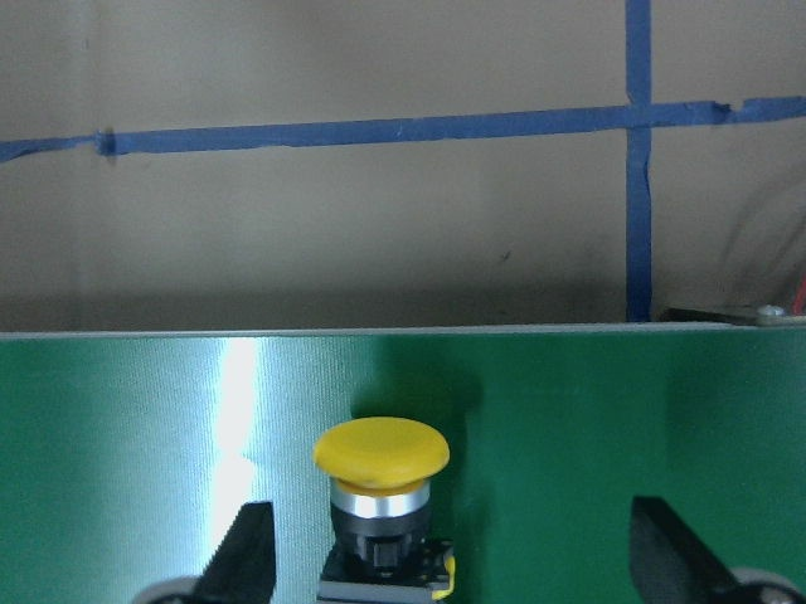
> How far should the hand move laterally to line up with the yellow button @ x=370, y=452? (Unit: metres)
0.022 metres left
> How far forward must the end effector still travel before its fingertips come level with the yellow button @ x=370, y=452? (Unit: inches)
0.3 inches
